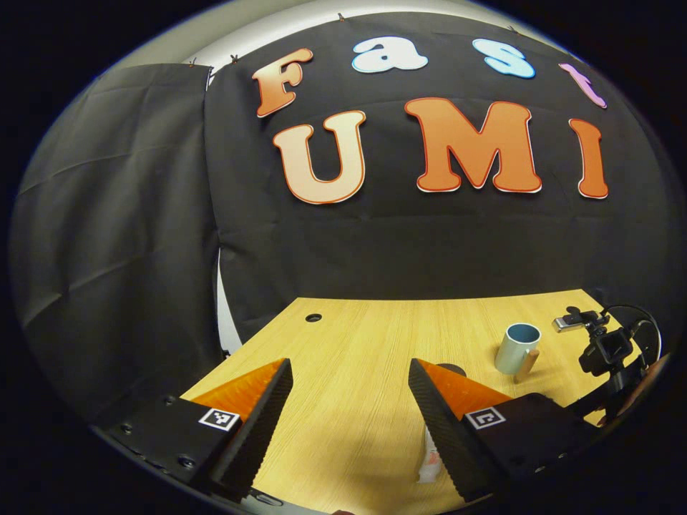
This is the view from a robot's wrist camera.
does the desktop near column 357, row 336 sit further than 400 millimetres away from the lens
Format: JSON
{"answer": true}
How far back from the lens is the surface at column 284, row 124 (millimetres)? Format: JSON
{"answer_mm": 581}
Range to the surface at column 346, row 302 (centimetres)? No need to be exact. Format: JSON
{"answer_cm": 72}
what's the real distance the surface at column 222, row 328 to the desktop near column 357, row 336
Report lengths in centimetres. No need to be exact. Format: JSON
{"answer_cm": 61}
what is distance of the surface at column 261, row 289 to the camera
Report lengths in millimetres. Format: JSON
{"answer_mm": 823}
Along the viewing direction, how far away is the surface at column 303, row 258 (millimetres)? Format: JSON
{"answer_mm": 714}
